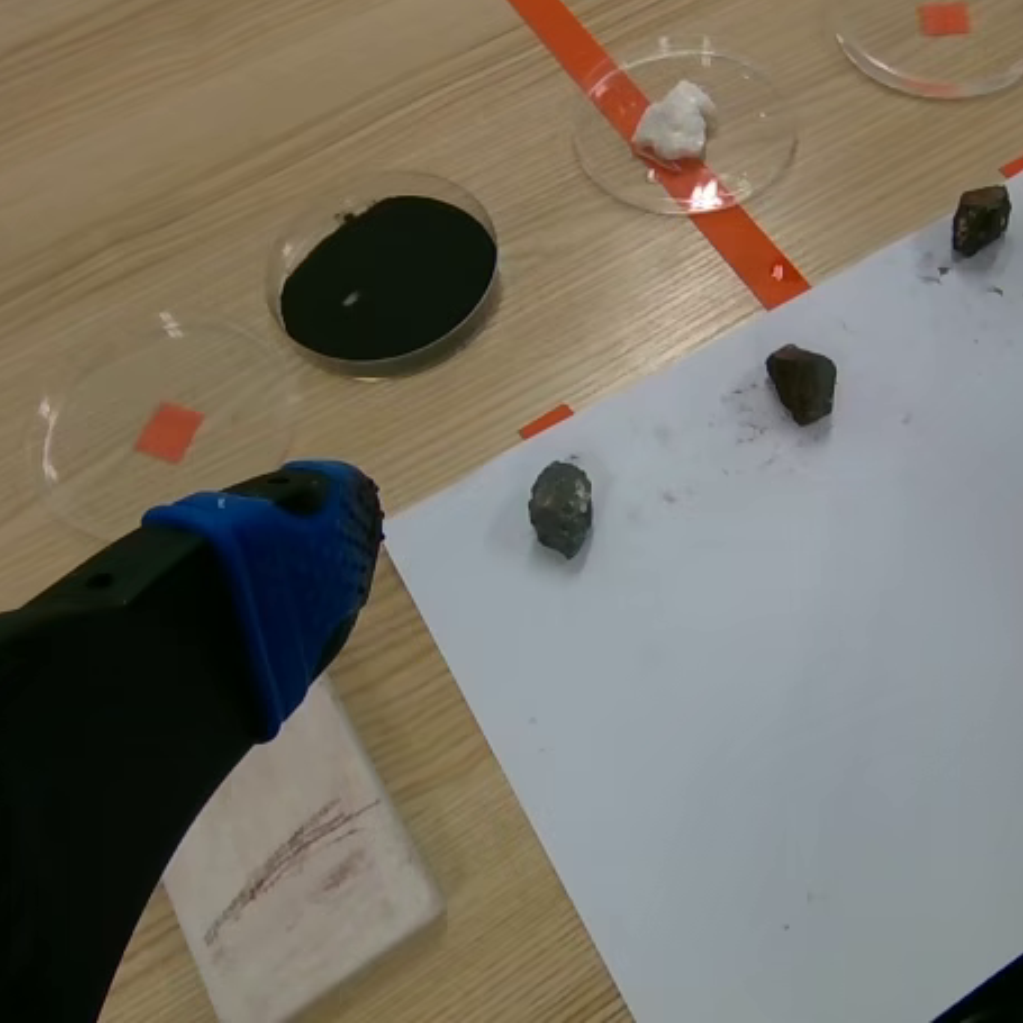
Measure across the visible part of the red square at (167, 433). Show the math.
True span ≈ 2.0 cm
Opposite edges: (156, 457), (181, 407)
Span in pixels = √((181 − 156)² + (457 − 407)²) = 56 px
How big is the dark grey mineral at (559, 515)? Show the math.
True span ≈ 2.7 cm
Opposite edges: (553, 548), (570, 464)
Span in pixels = √((570 − 553)² + (548 − 464)²) = 86 px
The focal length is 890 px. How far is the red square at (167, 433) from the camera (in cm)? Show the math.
Distance = focal length × true span / span in pixels = 890 × 2.0 / 56 = 31.8 cm
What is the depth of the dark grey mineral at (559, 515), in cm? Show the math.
Distance = focal length × true span / span in pixels = 890 × 2.7 / 86 = 27.9 cm
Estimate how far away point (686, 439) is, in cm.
30.1
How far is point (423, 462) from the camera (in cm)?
30.2
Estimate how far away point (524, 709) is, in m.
0.266
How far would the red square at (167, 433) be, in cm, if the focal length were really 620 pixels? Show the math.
Distance = focal length × true span / span in pixels = 620 × 2.0 / 56 = 22.1 cm
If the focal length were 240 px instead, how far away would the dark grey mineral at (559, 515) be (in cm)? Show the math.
Distance = focal length × true span / span in pixels = 240 × 2.7 / 86 = 7.5 cm
